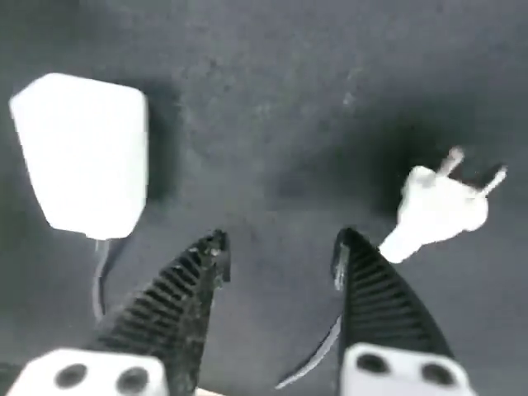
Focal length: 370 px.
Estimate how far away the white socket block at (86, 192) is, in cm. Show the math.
True size: about 3.4 cm
Opposite edges: (41, 206), (147, 175)
Size in the image = sqrt((147 - 41)^2 + (206 - 175)^2) = 110 px
Distance from the camera = focal length * true size / size in the image = 370 * 3.4 / 110 = 11.4 cm
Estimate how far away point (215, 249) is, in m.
0.12
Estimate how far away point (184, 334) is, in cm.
8.9
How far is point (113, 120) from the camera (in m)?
0.10
